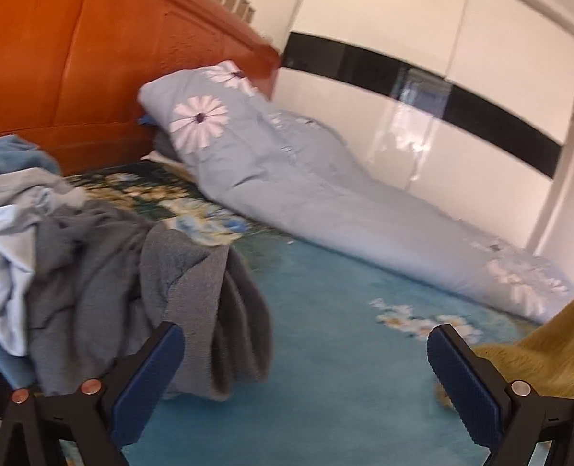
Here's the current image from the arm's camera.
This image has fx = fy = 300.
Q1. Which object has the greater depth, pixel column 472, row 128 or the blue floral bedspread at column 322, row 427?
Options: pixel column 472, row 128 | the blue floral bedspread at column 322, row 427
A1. pixel column 472, row 128

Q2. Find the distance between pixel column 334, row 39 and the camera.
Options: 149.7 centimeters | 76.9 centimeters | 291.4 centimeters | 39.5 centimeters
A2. 149.7 centimeters

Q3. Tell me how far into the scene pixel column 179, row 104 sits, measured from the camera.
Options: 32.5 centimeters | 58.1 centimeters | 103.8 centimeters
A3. 58.1 centimeters

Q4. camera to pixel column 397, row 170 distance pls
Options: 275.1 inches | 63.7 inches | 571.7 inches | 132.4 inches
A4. 63.7 inches

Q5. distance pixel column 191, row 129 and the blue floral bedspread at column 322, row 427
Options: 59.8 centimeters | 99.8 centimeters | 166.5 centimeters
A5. 59.8 centimeters

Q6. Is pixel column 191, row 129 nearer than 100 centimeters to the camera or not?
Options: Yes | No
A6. Yes

